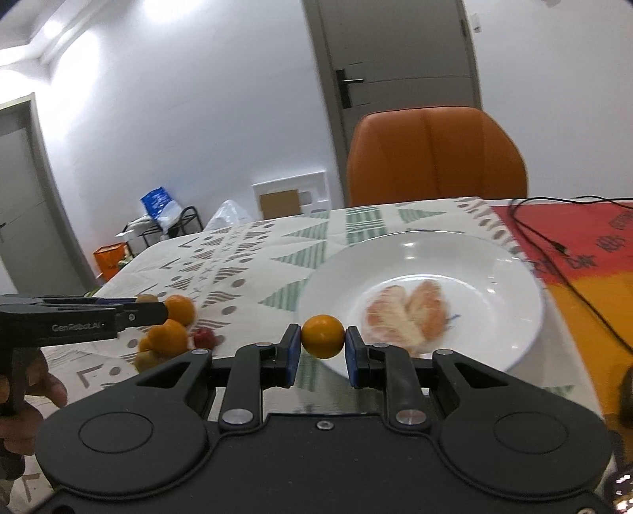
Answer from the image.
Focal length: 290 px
For this image, determine the depth of the white plate at pixel (507,272).

Roughly 23.1cm from the viewpoint.

How much further from the lens than the small orange fruit at pixel (322,336) is the oranges at pixel (171,336)?

Something like 12.2cm.

is the small red fruit at pixel (204,336) further away than 40cm from cam
Reply YES or NO.

NO

